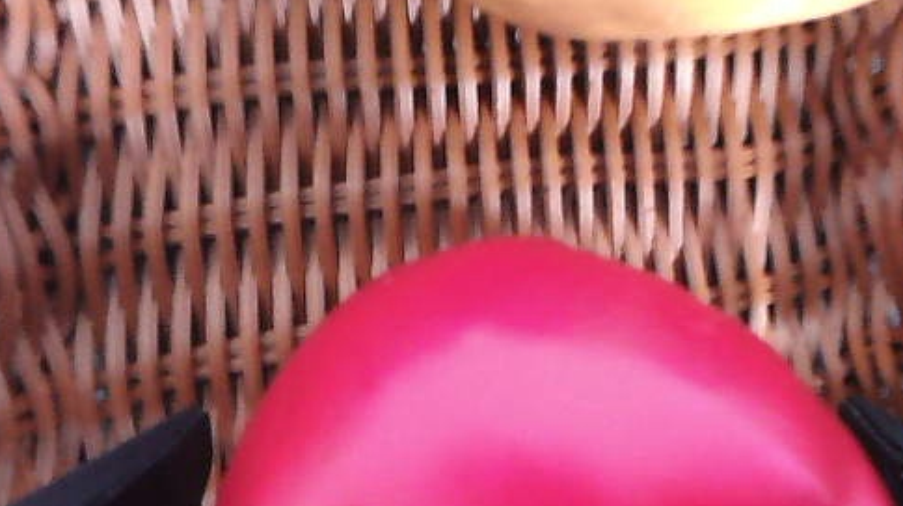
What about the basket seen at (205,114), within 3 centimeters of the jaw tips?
No
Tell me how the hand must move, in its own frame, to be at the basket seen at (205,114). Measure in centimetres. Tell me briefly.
You'd move 5 centimeters left, 4 centimeters up and 3 centimeters forward.
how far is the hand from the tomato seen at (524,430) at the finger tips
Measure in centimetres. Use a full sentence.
The tomato seen at (524,430) is located 5 centimeters from the end effector's fingertips.
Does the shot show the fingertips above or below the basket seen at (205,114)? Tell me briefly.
In the shot, the fingertips are below the basket seen at (205,114).
